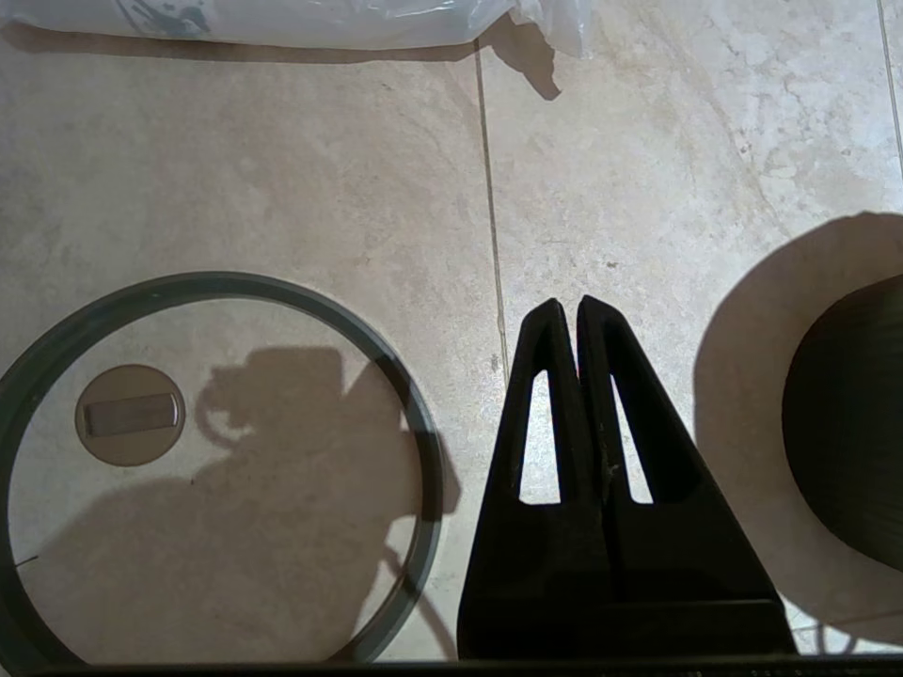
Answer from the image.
<question>If an object at the centre and the floor drain were listed from left to right, would the floor drain be listed before or after the centre object?</question>
<answer>before</answer>
<question>To find the floor drain in a copy of this photo flipped top-to-bottom, should you look on the left or right?</question>
<answer>left</answer>
